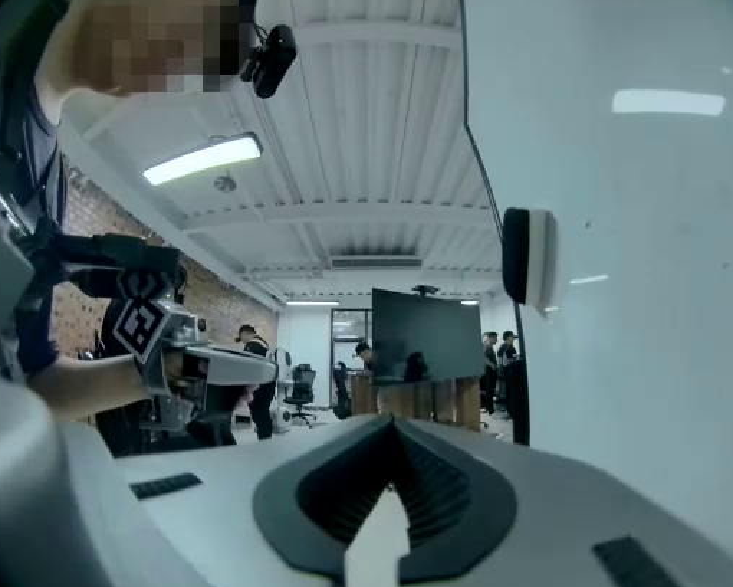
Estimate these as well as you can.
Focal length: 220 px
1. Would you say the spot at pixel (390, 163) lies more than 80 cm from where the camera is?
yes
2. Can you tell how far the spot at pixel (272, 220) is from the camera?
I'd say 249 cm.
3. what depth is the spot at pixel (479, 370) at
189 cm.
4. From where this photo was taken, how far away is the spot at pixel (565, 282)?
Estimated at 16 cm.
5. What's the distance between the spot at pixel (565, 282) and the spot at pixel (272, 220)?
About 281 cm apart.
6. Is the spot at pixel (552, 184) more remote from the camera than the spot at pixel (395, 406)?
no
